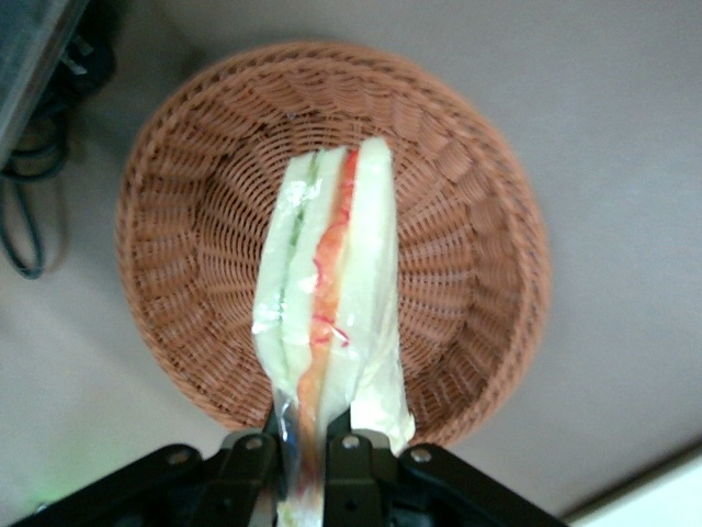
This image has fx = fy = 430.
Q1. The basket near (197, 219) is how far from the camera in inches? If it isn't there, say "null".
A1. 12.9

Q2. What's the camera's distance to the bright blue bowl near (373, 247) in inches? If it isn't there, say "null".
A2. null

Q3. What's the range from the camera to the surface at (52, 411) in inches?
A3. 18.2

